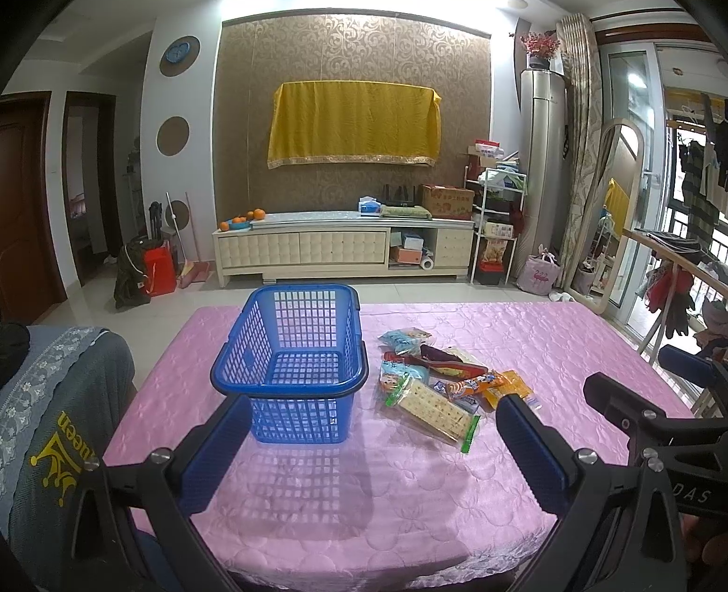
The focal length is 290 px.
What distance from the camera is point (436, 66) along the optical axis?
1539 millimetres

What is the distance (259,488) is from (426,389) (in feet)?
0.802

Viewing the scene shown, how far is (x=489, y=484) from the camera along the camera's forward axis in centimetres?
26.9

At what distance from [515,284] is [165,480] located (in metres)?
2.160

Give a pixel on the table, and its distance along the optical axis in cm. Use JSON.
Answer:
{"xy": [556, 351], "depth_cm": 50.7}

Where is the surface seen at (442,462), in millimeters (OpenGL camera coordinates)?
(96, -205, -305)

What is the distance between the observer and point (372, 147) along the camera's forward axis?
1733 millimetres

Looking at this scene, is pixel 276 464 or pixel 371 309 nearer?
pixel 276 464

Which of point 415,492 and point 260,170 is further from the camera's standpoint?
point 260,170

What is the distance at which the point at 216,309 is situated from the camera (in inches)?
25.01

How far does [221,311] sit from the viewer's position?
2.071 feet

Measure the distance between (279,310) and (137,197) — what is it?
3190 millimetres

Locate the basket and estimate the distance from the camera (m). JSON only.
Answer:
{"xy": [293, 361], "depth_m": 0.489}

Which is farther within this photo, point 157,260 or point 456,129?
point 456,129

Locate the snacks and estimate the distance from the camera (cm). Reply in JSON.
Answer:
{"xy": [443, 384], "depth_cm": 41.2}

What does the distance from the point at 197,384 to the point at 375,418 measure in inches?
11.71

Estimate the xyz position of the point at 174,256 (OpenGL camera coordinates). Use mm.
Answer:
(-1370, 302, -1757)

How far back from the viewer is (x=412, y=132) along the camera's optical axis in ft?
5.603

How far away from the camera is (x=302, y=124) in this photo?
160.9 cm

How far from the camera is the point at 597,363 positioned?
0.460 metres
